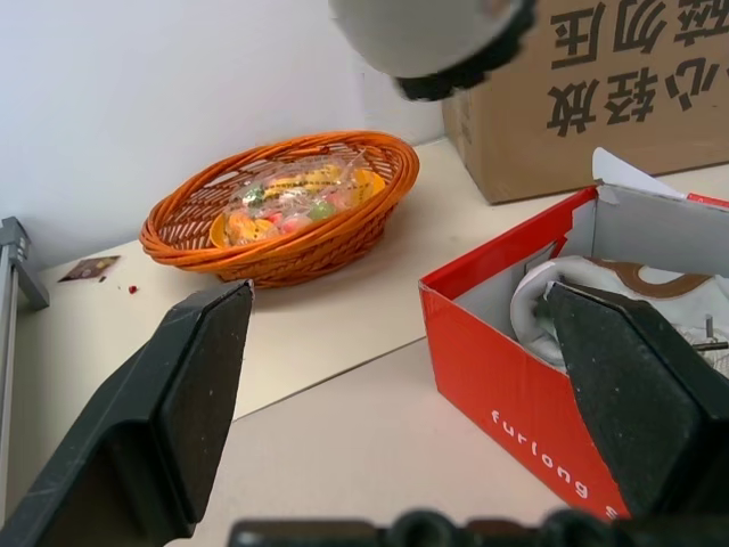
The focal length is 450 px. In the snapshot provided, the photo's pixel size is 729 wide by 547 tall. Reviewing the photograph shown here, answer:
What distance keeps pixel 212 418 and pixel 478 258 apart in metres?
0.20

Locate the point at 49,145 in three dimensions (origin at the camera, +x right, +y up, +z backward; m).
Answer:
(-0.365, 0.148, -0.508)

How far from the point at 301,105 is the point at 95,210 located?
29.2cm

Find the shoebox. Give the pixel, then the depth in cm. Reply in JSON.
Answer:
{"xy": [513, 388], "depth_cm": 20.4}

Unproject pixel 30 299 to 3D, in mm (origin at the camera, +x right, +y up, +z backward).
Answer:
(-347, -27, -455)

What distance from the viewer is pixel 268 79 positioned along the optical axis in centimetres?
55.8

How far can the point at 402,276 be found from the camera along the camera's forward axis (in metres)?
0.39

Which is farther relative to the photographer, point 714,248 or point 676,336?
point 714,248

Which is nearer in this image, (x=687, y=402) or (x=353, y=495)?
(x=687, y=402)

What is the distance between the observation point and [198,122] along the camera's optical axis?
55.0cm

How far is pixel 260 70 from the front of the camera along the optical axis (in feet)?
1.81

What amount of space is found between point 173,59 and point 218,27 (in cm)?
6.4

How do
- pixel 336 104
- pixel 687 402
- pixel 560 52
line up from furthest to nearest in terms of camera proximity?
1. pixel 336 104
2. pixel 560 52
3. pixel 687 402

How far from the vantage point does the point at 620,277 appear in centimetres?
23.3

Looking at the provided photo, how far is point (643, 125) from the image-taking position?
1.368ft

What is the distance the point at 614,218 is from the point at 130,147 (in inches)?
20.63

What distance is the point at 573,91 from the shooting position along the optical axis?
15.88 inches

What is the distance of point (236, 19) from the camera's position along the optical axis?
522 mm
